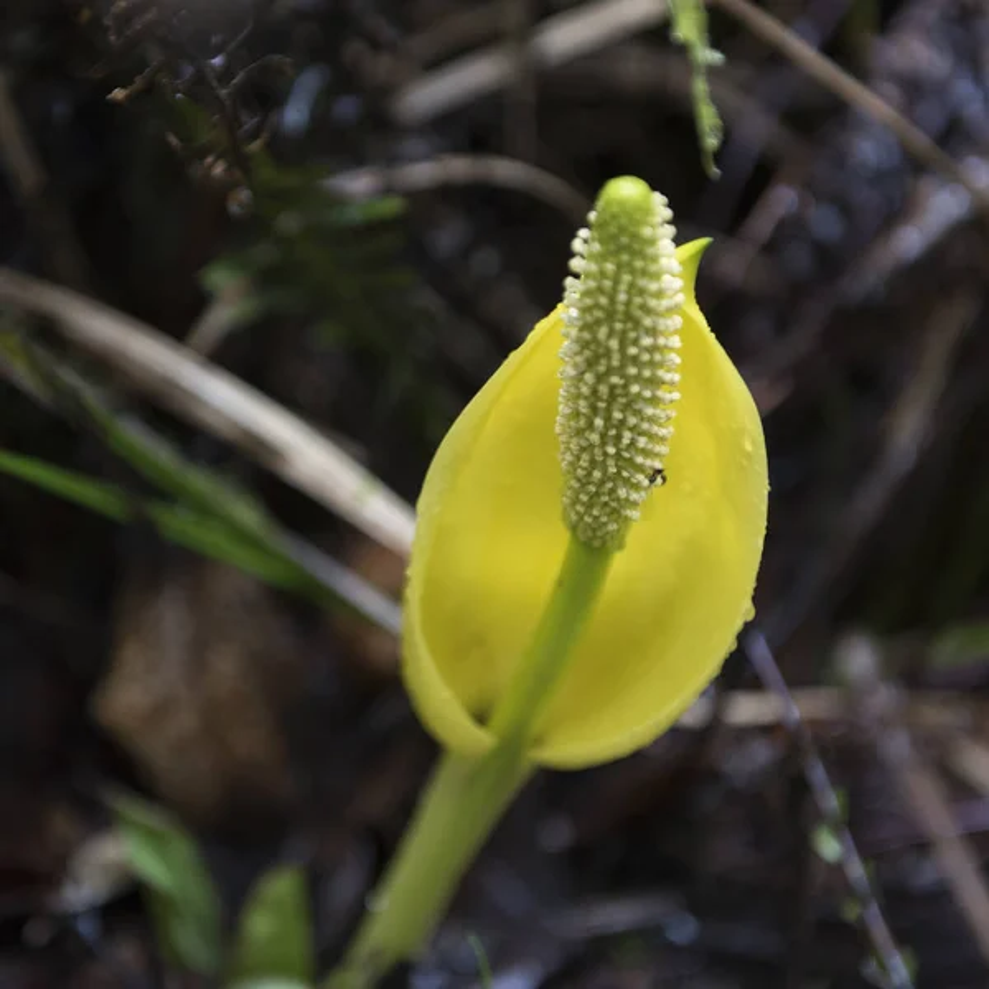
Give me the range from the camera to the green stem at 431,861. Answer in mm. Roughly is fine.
362 mm

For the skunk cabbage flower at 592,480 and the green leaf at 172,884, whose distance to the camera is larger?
the green leaf

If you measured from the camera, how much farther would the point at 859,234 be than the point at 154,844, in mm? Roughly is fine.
62 mm

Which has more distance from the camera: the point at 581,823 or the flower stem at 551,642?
the point at 581,823

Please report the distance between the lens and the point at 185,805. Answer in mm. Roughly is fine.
454 mm

